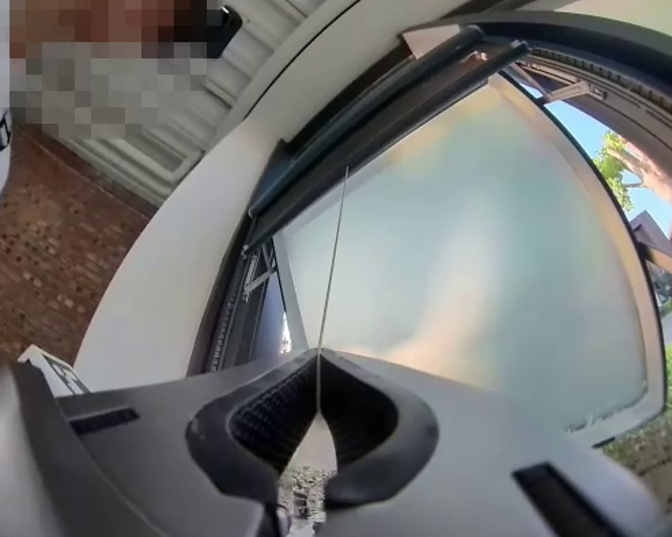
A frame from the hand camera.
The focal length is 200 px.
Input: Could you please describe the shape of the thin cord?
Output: The cord is a long, thin, nearly straight line.
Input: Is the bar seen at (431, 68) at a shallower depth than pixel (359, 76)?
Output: Yes
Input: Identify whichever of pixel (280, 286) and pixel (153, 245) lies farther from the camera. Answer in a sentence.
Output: The more distant is pixel (280, 286).
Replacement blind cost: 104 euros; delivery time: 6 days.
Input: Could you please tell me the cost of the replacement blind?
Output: The replacement blind costs 104 euros.
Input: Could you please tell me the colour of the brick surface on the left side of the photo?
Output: Reddish brown
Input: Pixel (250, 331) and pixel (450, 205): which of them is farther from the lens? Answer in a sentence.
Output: Pixel (250, 331) is further away.
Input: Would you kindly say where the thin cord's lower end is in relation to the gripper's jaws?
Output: The cord's lower end is between the gripper's two dark jaws.
